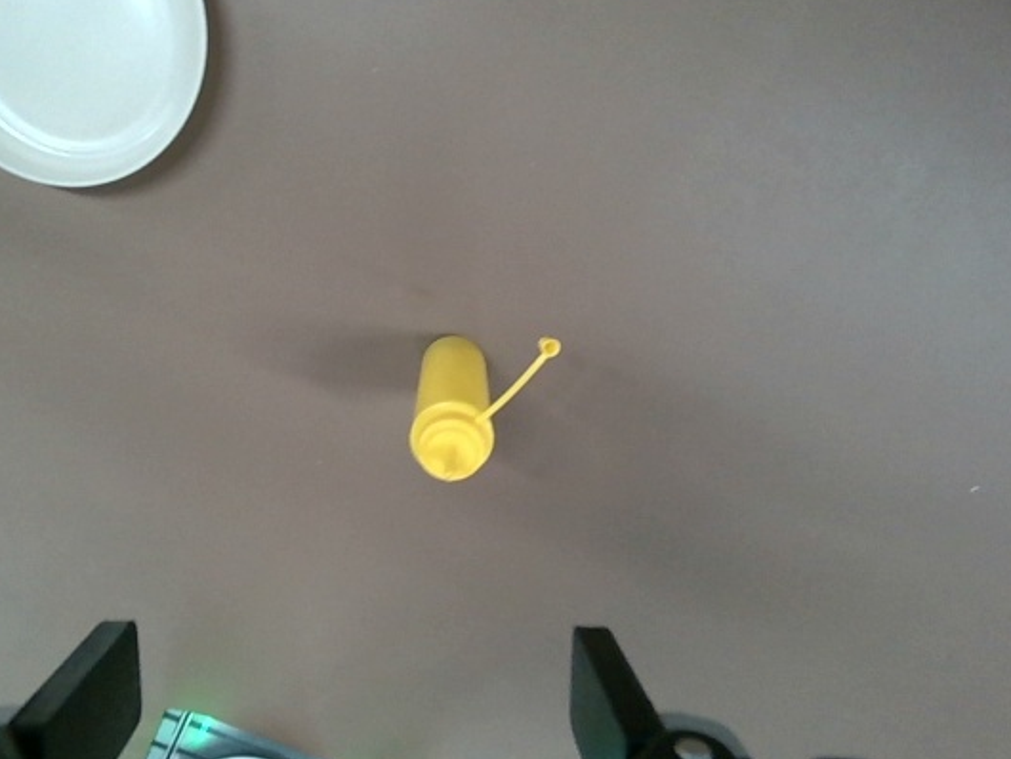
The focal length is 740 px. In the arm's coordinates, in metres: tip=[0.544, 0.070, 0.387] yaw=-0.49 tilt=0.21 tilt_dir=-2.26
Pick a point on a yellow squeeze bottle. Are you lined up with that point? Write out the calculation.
Yellow squeeze bottle: pixel (451, 430)
Going straight down, the gripper lands at: (413, 286)
Gap right in the picture ≈ 0.025 m
Gap up in the picture ≈ -0.047 m
Picture right, in the arm's axes = (cos(yaw), sin(yaw)) = (cos(-0.49), sin(-0.49)) = (0.882, -0.471)
Picture up, in the arm's axes = (-sin(yaw), cos(yaw)) = (0.471, 0.882)
Move = gap right × picture right + gap up × picture up = 0.025 × (0.882, -0.471) + (-0.047) × (0.471, 0.882) = (0.000, -0.053) m
Goal = tip + move = (0.544, 0.070) + (0.000, -0.053) = (0.544, 0.017) m
Length of the move = √(0.000² + (-0.053)²) = 0.053 m
Lined up (within 0.02 m)? 0.053 ≥ 0.02, so no
